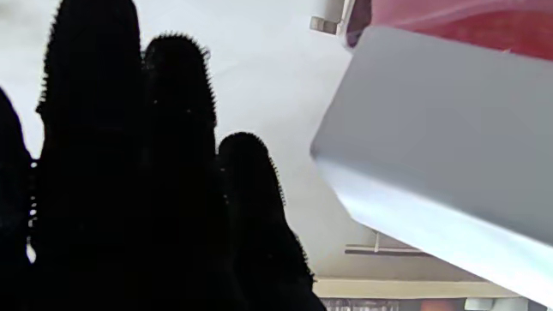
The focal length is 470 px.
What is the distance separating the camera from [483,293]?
2.888 ft

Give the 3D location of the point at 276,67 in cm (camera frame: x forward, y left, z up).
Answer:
(68.5, 0.3, 12.8)

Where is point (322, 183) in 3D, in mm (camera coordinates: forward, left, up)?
(733, -65, -41)

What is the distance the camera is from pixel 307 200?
0.721 meters

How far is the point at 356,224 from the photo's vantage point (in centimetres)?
76.2

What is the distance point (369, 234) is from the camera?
77.2 centimetres

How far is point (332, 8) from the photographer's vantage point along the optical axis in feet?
2.364

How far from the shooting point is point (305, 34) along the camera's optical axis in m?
0.704

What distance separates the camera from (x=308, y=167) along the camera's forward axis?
28.33 inches

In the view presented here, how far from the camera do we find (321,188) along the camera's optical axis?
73.2 cm

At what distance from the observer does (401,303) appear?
2.622 ft

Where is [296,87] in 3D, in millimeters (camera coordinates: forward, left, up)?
(702, -25, 100)
